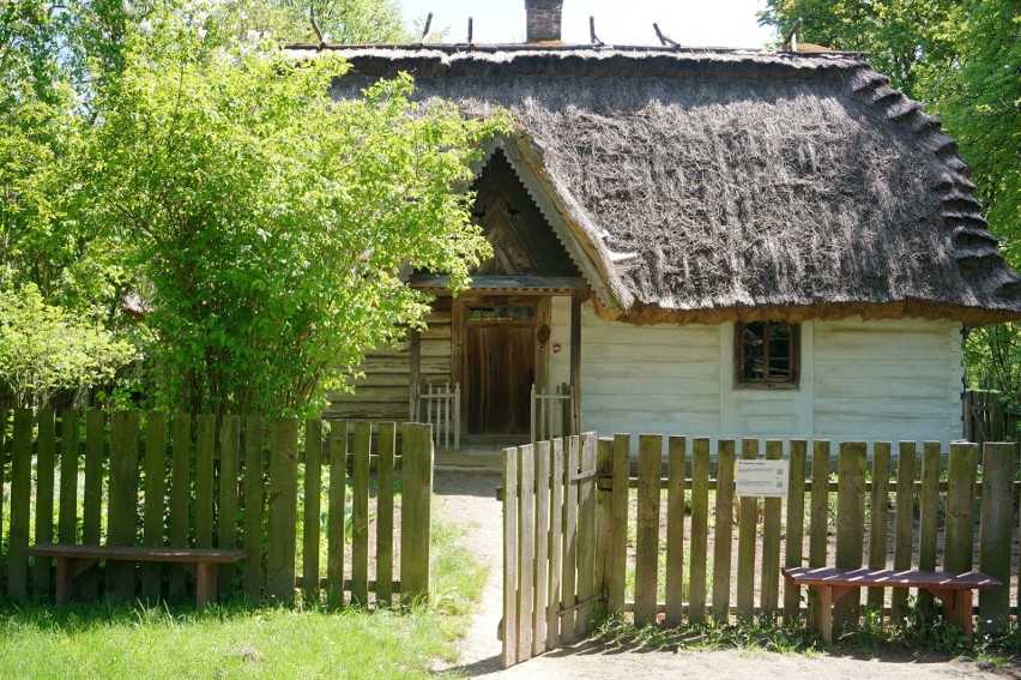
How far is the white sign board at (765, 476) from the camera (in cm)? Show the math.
Opposite edges: (734, 478), (788, 478)
Actual size ≈ 34.6 cm
Apparent size = 788 − 734 = 54 px
Focal length ≈ 990 px
Depth = focal length × actual size ÷ apparent size = 990 × 34.6 ÷ 54 = 634.3 cm
